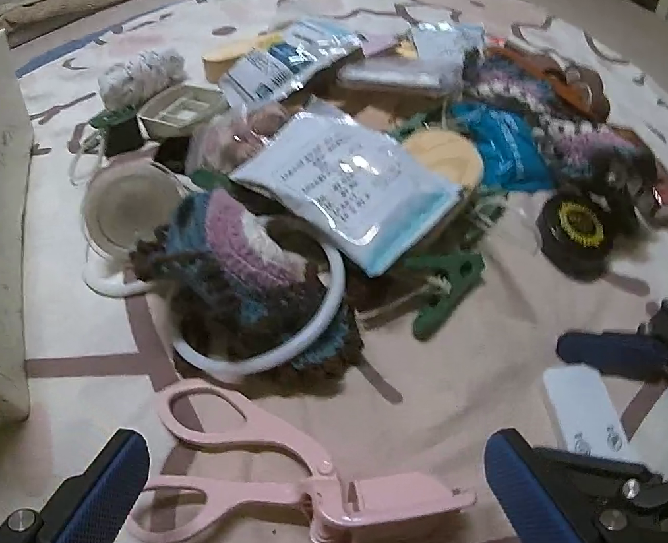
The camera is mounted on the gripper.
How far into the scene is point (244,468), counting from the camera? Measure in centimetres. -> Around 13.5 cm.
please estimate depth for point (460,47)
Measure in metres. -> Around 0.277 m.
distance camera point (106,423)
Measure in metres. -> Around 0.143 m.
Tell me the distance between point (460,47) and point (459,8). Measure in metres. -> Around 0.250 m.
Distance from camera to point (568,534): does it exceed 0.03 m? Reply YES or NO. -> YES.
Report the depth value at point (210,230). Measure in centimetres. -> Around 15.4 cm.
